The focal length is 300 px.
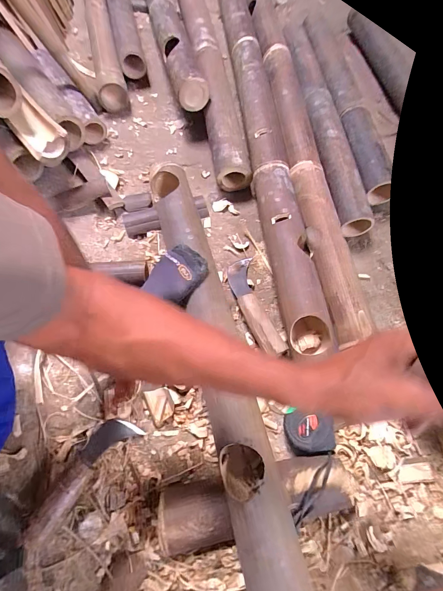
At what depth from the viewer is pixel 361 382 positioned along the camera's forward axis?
0.239 m

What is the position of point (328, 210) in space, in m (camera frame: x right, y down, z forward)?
(0.214, -0.169, 0.606)

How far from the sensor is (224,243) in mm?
654

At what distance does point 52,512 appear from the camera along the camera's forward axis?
43.6cm

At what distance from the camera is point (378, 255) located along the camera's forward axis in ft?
2.105

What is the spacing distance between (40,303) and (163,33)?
32.76 inches

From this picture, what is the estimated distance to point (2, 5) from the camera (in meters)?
0.844

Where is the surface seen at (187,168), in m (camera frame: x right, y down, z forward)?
(-0.084, -0.311, 0.745)

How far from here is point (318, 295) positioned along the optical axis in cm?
54.5

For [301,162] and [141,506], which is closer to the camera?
[141,506]

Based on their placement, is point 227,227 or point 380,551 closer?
point 380,551

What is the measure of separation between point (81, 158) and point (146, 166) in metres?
0.147

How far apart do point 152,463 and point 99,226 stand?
503 millimetres

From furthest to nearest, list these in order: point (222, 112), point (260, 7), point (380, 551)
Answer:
1. point (260, 7)
2. point (222, 112)
3. point (380, 551)

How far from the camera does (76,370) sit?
1.888 feet

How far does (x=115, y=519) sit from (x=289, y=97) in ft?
2.996

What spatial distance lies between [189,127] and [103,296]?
0.675 meters

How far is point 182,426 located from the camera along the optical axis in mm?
515

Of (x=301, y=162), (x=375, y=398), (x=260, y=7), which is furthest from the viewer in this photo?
(x=260, y=7)

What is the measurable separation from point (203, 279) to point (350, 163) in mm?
406

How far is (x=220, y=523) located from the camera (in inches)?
16.39

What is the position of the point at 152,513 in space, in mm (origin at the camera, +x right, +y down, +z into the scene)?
(-106, 336, 468)

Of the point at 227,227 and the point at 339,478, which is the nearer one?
the point at 339,478
